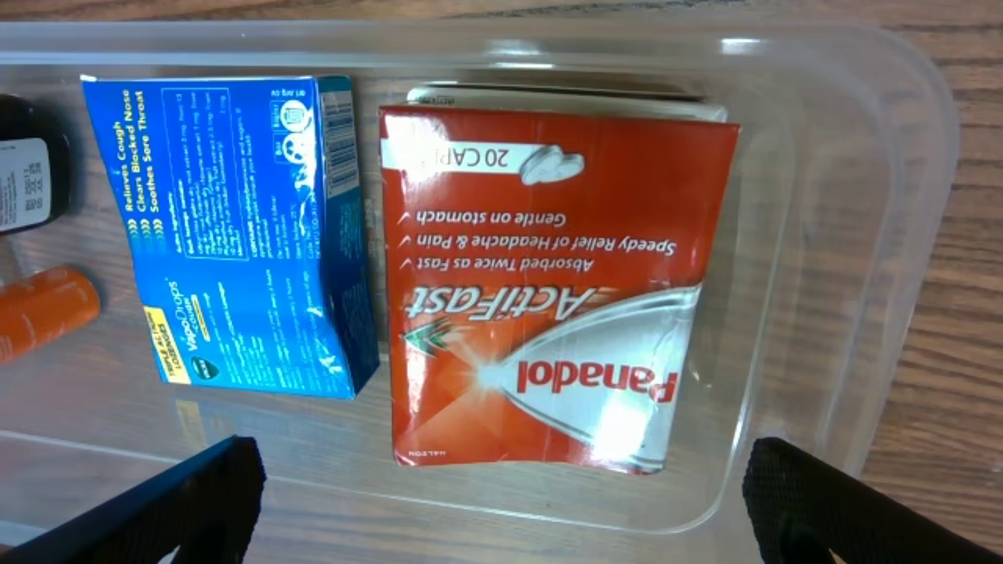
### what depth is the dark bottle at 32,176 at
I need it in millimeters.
around 192 millimeters

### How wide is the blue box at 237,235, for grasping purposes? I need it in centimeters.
around 8.0 centimeters

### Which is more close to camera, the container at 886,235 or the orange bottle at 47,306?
the container

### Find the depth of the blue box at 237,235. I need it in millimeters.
around 168 millimeters

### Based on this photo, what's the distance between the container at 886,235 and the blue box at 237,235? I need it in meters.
around 0.214 meters

